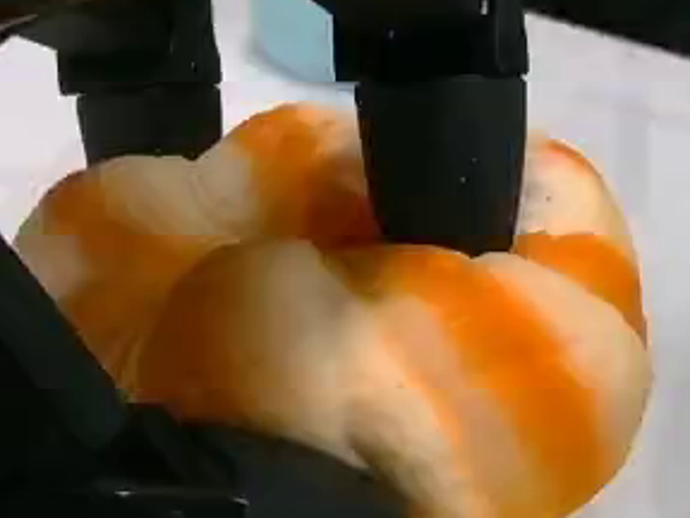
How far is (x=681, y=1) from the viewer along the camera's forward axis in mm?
666

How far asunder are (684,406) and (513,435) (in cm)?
16.4

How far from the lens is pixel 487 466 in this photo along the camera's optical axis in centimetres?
11.1

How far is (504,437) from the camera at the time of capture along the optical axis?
4.39 inches

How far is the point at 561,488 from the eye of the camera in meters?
0.12

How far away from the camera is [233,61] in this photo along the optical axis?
1.229 ft

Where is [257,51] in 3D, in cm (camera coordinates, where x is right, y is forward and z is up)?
(-3.6, 38.7, 8.6)

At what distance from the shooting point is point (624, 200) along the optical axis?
0.34m

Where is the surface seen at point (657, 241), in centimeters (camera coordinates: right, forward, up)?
(10.9, 32.5, 0.6)

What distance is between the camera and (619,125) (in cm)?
39.5

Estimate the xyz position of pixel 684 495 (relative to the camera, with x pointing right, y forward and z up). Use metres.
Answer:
(0.082, 0.232, -0.057)

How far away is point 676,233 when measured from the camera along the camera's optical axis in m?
0.33

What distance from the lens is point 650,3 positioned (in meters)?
0.68
